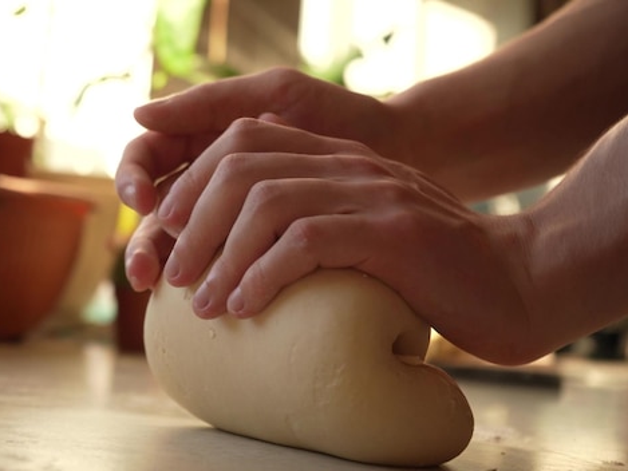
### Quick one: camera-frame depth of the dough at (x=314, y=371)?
Around 71.6 cm

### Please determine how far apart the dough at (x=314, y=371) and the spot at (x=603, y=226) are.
Around 14.7 cm

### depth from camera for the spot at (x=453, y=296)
Around 71.7 cm

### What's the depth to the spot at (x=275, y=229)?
Around 72.2 cm

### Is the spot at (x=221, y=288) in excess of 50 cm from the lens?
Yes

